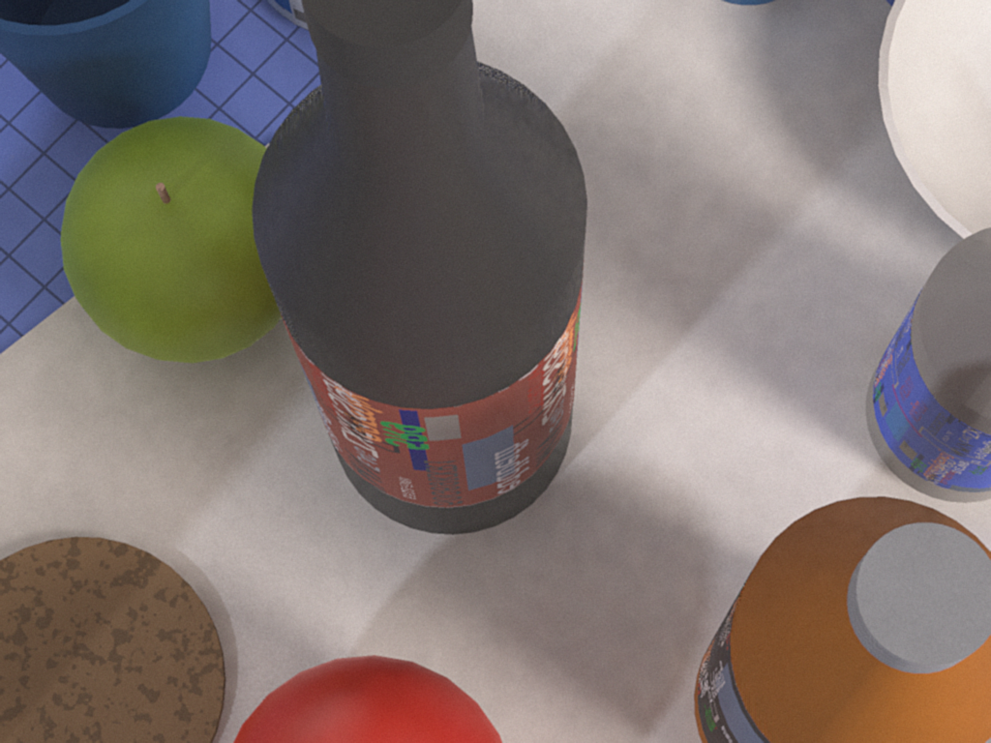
Please identify which of the bottle @ column 427, row 263 and point column 561, row 362 is nearest the camera. That would be the bottle @ column 427, row 263.
Depth estimate for point column 165, row 623, please. It's roughly 61.3 cm from the lens.
Judge whether point column 158, row 638 lies more than 50 cm away from the camera. Return a boolean. True
Give me the depth of point column 439, row 421. It's 49.1 cm away.
Compute the depth of point column 560, row 95 in camera coordinates. About 66.4 cm.
